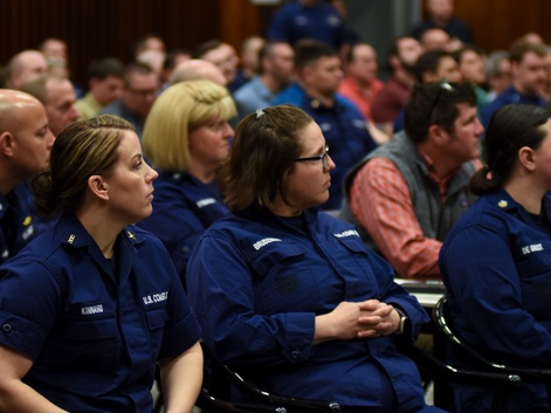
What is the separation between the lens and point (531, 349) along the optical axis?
336 cm

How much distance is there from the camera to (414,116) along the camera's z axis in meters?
4.51

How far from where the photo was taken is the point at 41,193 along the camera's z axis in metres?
2.99

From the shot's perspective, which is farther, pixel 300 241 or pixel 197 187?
pixel 197 187

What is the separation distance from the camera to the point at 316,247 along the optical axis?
3.31 meters

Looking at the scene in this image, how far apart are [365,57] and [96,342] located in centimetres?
729

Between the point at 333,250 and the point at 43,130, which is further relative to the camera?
the point at 43,130

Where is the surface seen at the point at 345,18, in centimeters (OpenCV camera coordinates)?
(72, -194, 1389)

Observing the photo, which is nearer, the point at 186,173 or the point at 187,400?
the point at 187,400

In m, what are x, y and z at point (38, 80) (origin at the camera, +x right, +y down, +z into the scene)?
(-0.96, -0.51, 5.40)

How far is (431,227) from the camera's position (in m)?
4.51

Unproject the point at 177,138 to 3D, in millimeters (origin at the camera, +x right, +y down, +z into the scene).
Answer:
(-314, -216, 4276)

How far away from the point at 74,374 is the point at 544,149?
4.75 feet

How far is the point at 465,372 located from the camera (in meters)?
3.26

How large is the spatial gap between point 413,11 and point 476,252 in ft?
35.2

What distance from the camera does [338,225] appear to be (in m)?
3.43

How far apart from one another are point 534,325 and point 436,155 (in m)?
1.25

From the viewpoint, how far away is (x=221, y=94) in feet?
14.3

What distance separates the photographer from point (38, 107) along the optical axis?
4091 mm

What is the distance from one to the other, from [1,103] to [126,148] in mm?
1176

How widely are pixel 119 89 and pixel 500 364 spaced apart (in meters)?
5.85
